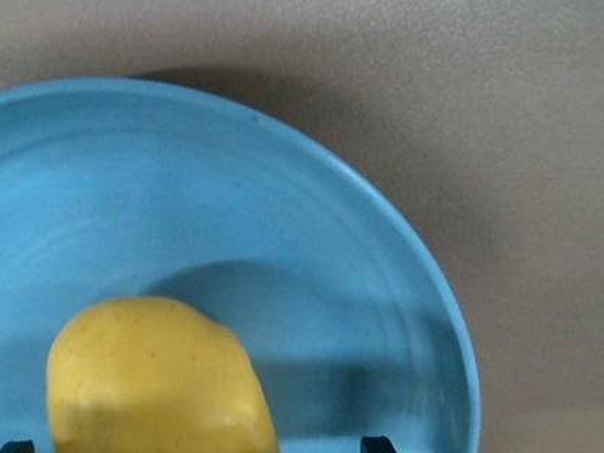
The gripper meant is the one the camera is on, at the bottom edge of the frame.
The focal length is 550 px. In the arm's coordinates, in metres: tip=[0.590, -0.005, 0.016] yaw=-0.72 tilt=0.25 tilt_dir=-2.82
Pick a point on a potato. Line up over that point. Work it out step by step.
Potato: pixel (164, 436)
Going straight down, the gripper lands at: (199, 450)
Offset right in the picture: about -0.003 m
Offset up in the picture: about 0.024 m
Picture right, in the arm's axes = (cos(yaw), sin(yaw)) = (cos(-0.72), sin(-0.72)) = (0.752, -0.659)
Picture up, in the arm's axes = (-sin(yaw), cos(yaw)) = (0.659, 0.752)
Move = offset right * picture right + offset up * picture up = -0.003 * (0.752, -0.659) + 0.024 * (0.659, 0.752) = (0.014, 0.020) m
Goal = tip + move = (0.590, -0.005) + (0.014, 0.020) = (0.604, 0.015) m
Length of the move = sqrt(0.014^2 + 0.020^2) = 0.024 m
Lined up already (within 0.02 m)? 0.024 >= 0.02, so no
